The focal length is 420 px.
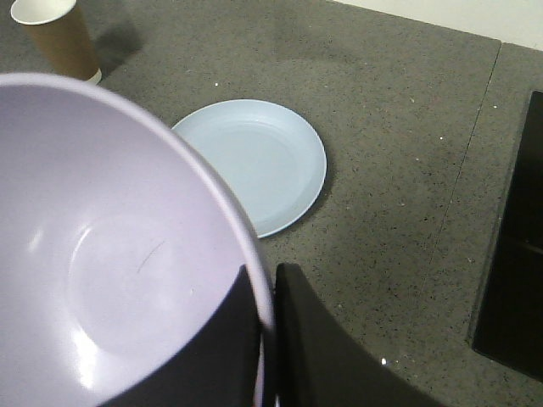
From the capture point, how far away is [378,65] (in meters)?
0.657

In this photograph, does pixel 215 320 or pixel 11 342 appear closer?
pixel 215 320

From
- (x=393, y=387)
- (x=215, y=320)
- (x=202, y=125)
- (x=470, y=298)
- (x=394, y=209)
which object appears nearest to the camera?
(x=393, y=387)

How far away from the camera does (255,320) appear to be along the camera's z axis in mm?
86

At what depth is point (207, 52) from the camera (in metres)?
0.696

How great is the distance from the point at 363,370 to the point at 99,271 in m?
0.125

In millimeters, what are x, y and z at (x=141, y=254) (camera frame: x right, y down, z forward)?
(-49, 25, 159)

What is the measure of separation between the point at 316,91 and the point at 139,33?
33.7cm

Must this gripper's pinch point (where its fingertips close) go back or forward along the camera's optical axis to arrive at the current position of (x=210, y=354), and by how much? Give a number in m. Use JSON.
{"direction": "back", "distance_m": 0.048}

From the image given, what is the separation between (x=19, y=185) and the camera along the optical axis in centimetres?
15.0

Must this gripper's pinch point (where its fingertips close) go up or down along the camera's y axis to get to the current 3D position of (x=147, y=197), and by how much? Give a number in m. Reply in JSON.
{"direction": "up", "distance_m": 0.027}

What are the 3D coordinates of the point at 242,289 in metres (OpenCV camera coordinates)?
(-0.007, 0.024, 0.098)

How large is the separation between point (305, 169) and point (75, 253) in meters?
0.396

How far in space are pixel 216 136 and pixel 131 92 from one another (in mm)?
172

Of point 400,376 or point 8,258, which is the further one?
point 400,376

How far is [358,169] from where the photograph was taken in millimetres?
547

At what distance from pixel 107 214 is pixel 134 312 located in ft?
0.127

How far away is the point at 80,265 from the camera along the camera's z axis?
164mm

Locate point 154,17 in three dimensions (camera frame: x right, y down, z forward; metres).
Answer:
(-0.207, -0.312, 0.757)

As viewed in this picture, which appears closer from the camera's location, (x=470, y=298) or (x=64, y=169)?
(x=64, y=169)

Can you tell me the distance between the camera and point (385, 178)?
53.6 centimetres

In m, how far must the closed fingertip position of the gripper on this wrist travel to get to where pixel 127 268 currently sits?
0.068

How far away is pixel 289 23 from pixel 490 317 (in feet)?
1.810

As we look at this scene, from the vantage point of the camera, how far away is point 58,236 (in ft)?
0.536

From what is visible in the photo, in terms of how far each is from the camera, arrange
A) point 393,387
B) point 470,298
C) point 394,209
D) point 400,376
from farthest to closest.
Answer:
1. point 394,209
2. point 470,298
3. point 400,376
4. point 393,387

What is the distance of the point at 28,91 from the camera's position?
0.120m

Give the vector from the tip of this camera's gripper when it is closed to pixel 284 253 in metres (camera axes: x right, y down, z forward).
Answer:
(0.017, 0.044, 0.364)
